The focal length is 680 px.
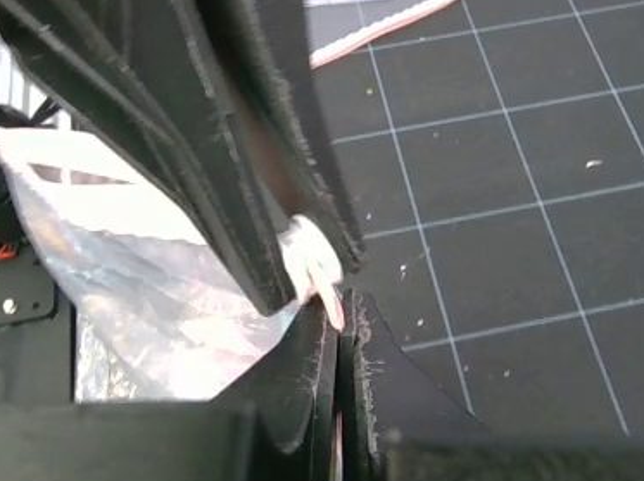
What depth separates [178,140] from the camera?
0.364ft

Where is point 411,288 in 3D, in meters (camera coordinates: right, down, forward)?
(0.074, 0.039, 0.553)

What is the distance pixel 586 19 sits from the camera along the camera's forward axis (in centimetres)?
66.9

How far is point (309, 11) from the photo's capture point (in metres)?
0.721

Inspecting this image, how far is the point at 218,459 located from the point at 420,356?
505 millimetres

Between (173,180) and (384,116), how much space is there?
51.8 cm

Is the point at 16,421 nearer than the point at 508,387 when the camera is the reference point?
Yes

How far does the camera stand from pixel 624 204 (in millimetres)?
571

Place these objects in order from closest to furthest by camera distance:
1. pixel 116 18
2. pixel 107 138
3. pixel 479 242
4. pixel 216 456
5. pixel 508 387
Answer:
1. pixel 216 456
2. pixel 116 18
3. pixel 107 138
4. pixel 508 387
5. pixel 479 242

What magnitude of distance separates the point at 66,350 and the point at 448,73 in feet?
1.394

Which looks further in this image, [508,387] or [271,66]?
[508,387]

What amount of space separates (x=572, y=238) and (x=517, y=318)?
3.47 inches

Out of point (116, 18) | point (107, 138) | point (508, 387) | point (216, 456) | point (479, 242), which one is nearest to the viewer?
point (216, 456)

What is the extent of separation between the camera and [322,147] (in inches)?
4.77

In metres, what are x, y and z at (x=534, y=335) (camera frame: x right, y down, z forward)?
(0.167, 0.075, 0.526)

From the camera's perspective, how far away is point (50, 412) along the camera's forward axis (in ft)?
0.118

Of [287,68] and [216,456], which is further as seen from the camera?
[287,68]

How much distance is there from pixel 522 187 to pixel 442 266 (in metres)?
0.106

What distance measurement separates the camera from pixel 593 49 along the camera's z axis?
651mm

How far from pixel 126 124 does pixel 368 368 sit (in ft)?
0.248

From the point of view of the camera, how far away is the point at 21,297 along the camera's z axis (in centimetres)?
56.7

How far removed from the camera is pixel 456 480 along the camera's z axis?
0.106ft

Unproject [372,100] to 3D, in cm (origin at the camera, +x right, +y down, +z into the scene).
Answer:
(4.8, -13.4, 64.4)
